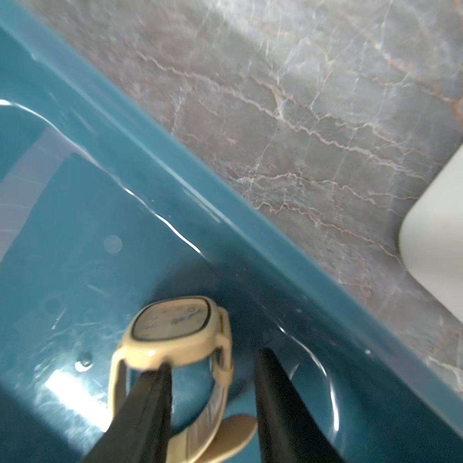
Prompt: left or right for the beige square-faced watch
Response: left

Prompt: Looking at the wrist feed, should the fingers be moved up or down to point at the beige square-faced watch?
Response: up

